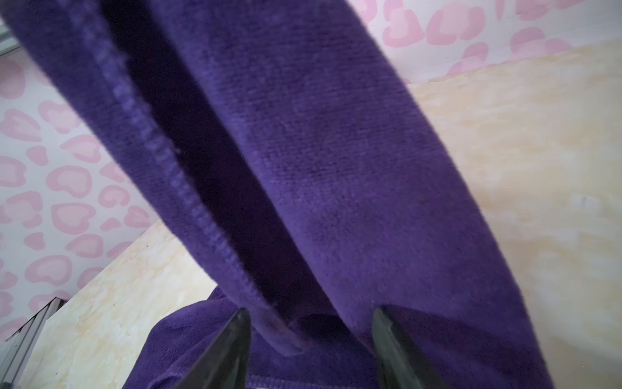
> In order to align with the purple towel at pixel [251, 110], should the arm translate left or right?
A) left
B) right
A) left
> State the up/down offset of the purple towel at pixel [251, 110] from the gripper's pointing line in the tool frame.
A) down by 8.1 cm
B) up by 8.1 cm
B) up by 8.1 cm
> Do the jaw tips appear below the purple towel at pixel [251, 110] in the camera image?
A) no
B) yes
B) yes
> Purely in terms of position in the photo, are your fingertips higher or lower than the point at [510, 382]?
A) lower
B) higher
B) higher
